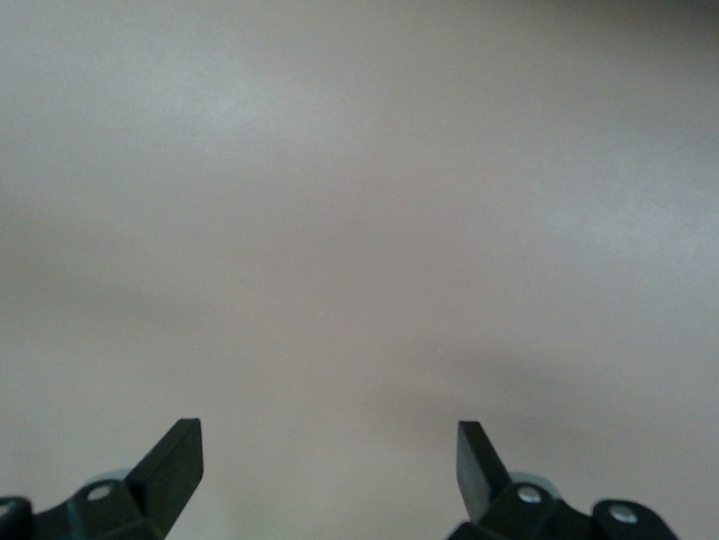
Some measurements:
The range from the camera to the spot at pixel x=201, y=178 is 54 centimeters.
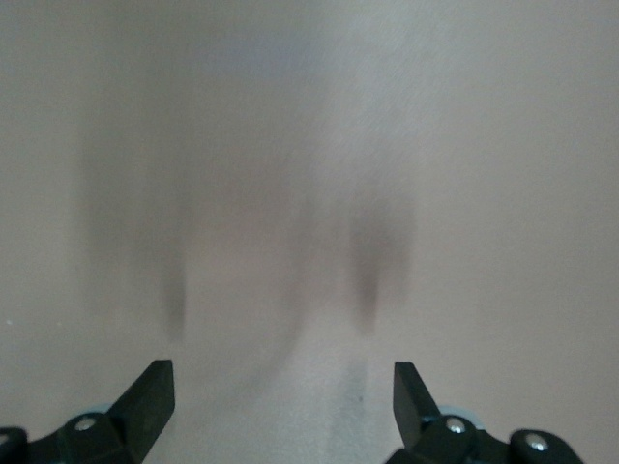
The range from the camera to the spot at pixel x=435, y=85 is 18 centimeters.
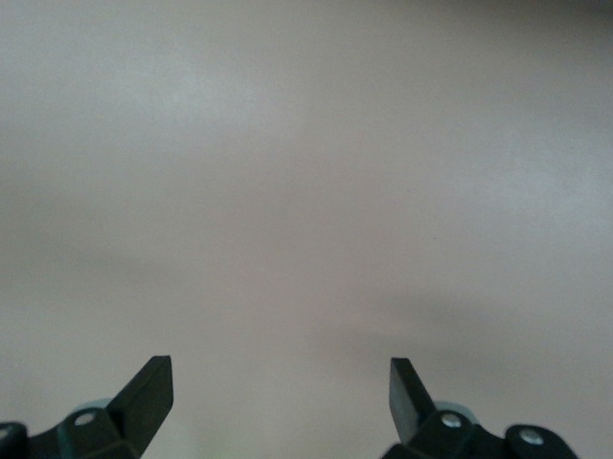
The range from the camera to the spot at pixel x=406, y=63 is 52 centimeters.
